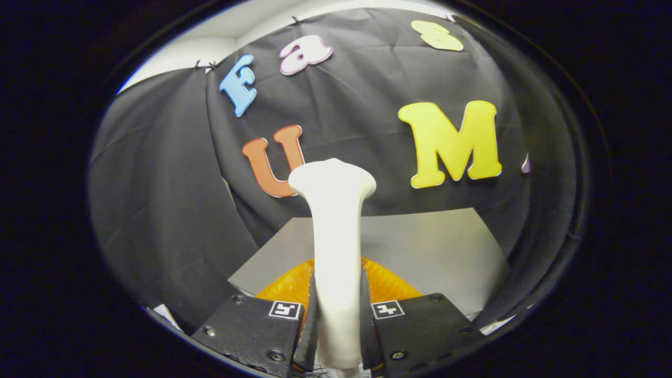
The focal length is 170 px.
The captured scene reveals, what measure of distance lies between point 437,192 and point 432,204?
0.160 ft

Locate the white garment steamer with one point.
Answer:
(336, 241)

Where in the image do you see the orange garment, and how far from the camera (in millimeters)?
[388,284], 89 millimeters

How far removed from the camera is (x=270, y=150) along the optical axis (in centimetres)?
57.4

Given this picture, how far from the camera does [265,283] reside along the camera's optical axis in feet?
0.735

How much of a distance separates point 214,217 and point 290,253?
55.5 cm

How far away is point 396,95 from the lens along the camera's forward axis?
395 millimetres

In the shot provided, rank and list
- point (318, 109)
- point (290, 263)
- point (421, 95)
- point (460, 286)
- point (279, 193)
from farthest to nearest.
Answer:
point (279, 193) → point (318, 109) → point (421, 95) → point (290, 263) → point (460, 286)

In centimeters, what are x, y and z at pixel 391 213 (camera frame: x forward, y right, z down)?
(55.0, 17.1, 8.9)

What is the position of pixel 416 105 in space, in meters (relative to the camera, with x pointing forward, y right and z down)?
(0.387, 0.214, -0.279)

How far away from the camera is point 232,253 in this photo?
64.7 centimetres

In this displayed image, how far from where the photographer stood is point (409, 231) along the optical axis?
31.4cm

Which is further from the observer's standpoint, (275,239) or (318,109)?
(318,109)

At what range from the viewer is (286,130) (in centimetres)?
53.0

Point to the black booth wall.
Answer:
(157, 210)

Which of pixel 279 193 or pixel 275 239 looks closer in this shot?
pixel 275 239

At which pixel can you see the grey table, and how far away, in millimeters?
(435, 247), 246 millimeters

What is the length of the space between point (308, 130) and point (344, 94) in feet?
0.588

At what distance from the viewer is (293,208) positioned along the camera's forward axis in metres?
0.648

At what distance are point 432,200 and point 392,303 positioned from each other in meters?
0.515

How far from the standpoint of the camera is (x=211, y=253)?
0.550 m
